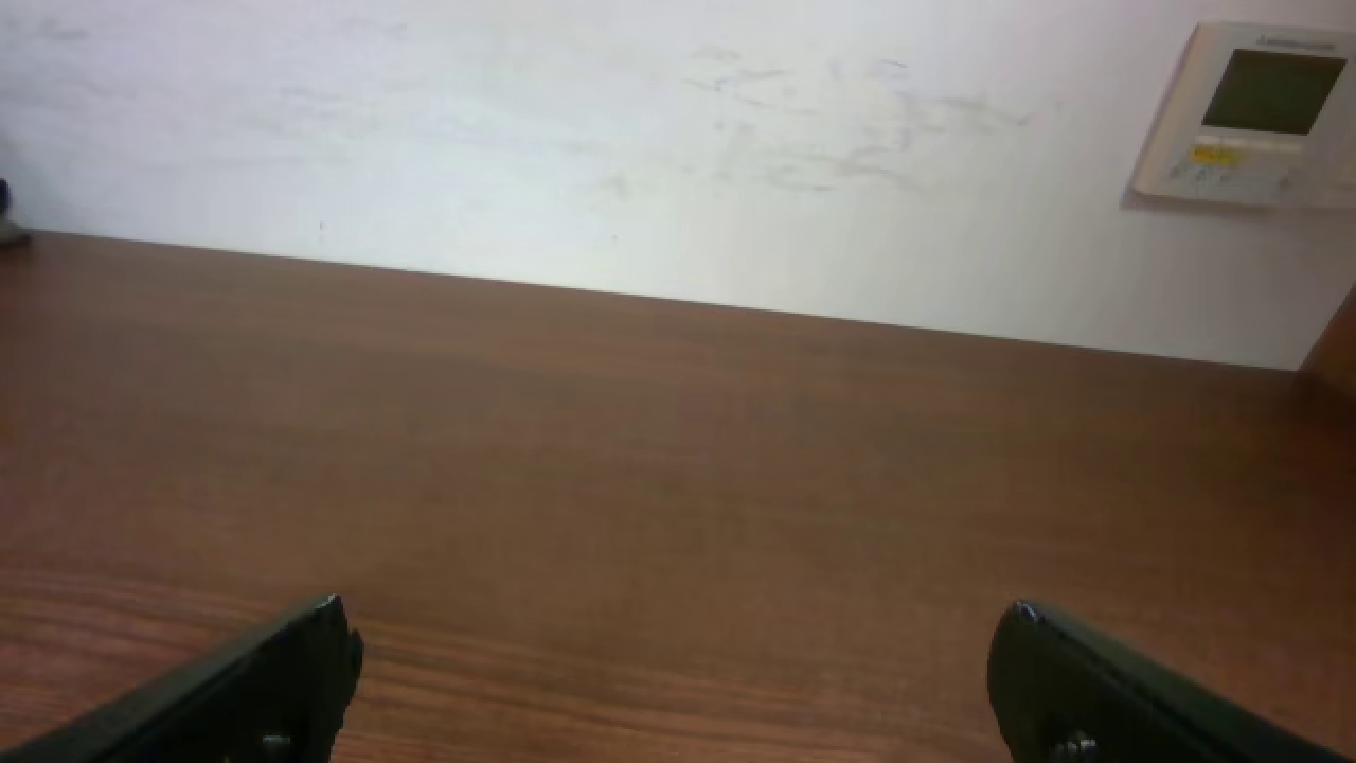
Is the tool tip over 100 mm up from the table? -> yes
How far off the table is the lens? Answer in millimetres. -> 249 mm
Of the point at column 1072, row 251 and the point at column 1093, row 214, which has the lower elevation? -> the point at column 1072, row 251
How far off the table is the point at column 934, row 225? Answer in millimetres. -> 95 mm
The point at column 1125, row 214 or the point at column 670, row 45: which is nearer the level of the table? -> the point at column 1125, row 214
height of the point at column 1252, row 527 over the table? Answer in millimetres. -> 0 mm
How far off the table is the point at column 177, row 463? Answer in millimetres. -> 0 mm
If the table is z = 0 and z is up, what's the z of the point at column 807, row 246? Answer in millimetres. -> 64 mm
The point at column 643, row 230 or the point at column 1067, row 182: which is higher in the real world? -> the point at column 1067, row 182
